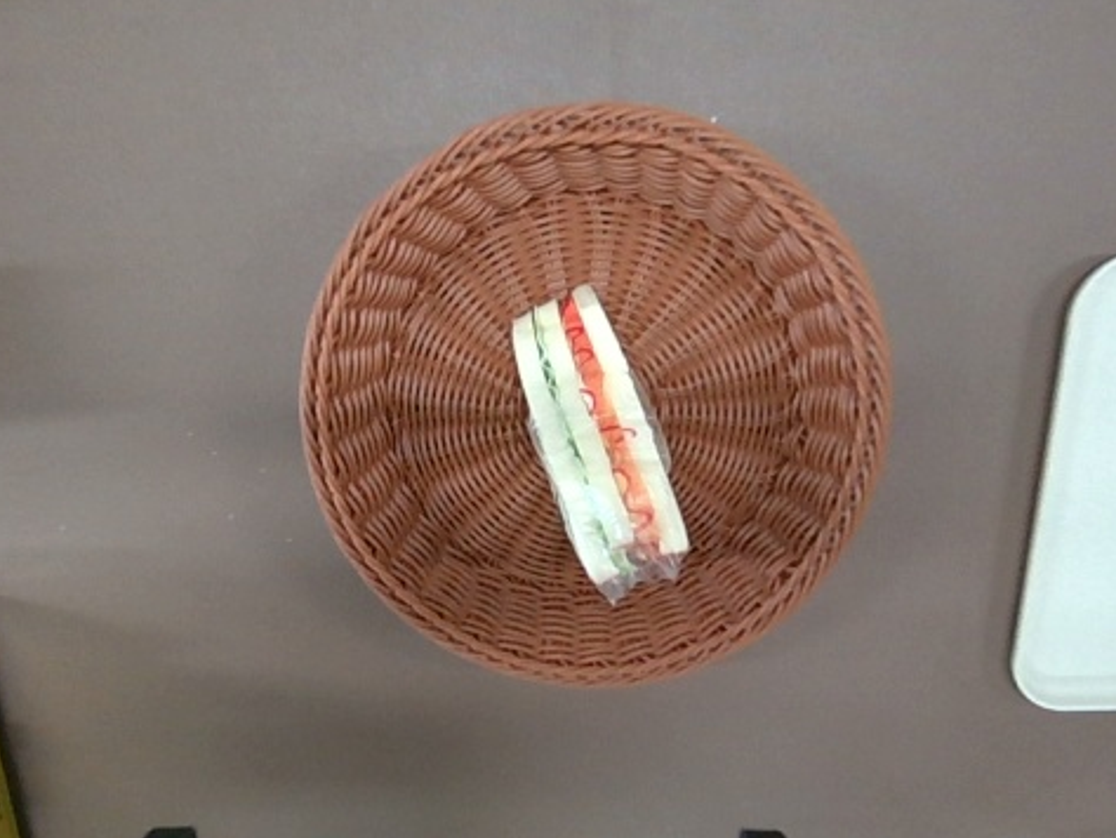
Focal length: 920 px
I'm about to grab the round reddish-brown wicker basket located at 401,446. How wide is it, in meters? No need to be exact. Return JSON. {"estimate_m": 0.29}
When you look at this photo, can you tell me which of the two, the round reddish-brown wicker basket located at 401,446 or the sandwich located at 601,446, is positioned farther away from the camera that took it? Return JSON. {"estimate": "round reddish-brown wicker basket"}
